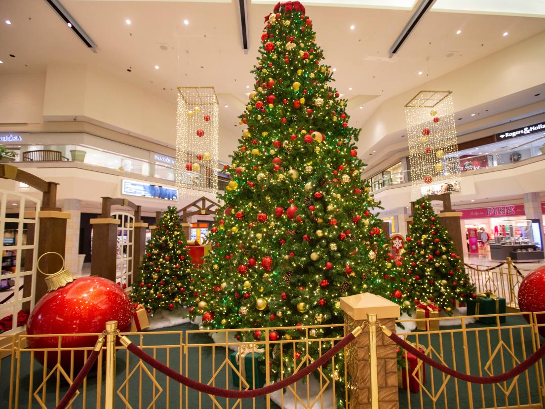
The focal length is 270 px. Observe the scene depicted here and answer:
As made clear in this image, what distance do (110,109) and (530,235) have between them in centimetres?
2077

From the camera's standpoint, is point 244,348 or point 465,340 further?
point 244,348

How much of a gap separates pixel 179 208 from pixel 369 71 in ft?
38.5

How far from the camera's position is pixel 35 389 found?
10.2 ft

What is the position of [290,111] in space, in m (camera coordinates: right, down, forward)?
(0.28, -1.40, 4.11)

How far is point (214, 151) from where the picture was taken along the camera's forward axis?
540 inches

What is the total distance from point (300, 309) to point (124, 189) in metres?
12.0

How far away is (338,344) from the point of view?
5.76 feet

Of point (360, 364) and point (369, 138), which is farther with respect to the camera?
point (369, 138)

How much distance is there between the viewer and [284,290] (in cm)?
281

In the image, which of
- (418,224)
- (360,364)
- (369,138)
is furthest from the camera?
(369,138)

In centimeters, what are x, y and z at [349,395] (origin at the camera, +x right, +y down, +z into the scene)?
(71, 174, 247)

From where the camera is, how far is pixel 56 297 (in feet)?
10.1

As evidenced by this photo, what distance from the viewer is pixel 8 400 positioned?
285 cm

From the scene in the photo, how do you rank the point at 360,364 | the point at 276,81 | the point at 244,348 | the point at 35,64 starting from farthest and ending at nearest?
the point at 35,64 → the point at 276,81 → the point at 244,348 → the point at 360,364

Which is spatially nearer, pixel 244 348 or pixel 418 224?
pixel 244 348

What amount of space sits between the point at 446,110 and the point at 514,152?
3.50 m

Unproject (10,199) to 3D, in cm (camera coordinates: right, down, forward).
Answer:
(-1114, -20, 1212)

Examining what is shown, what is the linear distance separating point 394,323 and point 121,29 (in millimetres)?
12111

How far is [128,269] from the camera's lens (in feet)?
21.8

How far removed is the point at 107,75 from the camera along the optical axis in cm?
1293

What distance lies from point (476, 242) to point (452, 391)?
1791 cm

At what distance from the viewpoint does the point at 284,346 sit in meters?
2.91
